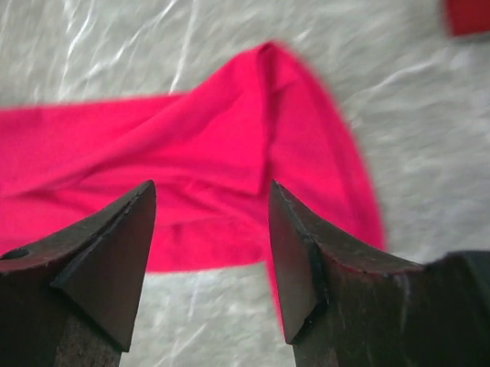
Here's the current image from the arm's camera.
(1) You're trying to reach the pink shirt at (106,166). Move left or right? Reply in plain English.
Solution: With respect to the fingers, the pink shirt at (106,166) is located on the left.
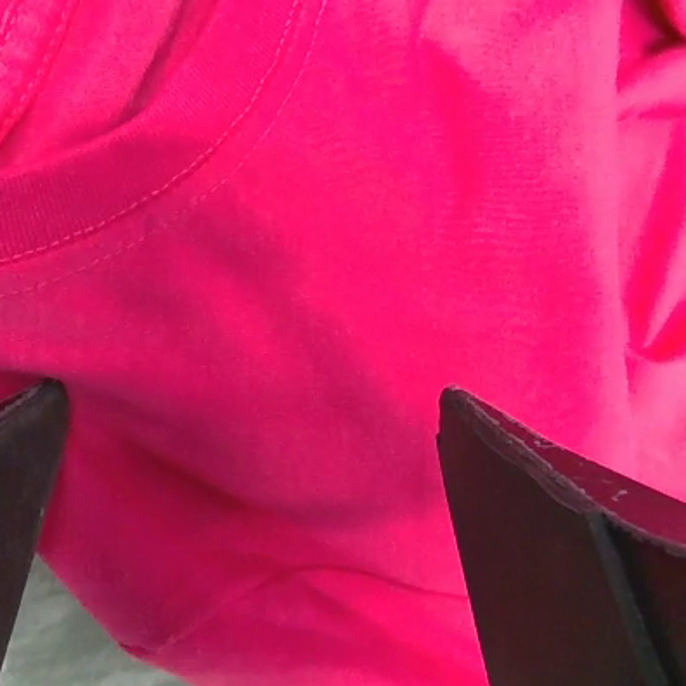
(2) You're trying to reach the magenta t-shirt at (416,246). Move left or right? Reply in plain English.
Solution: With respect to the fingers, the magenta t-shirt at (416,246) is located on the right.
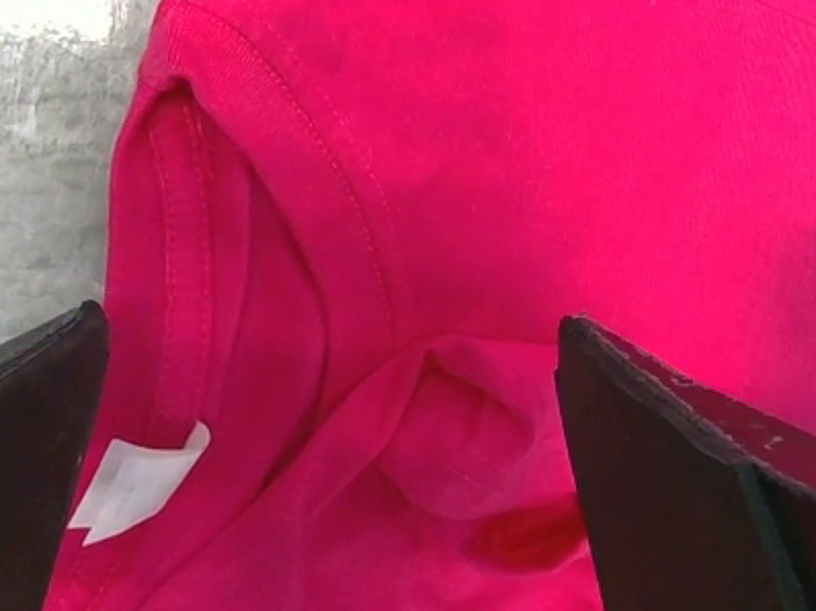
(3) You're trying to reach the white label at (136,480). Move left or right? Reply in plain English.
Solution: With respect to the fingers, the white label at (136,480) is located on the left.
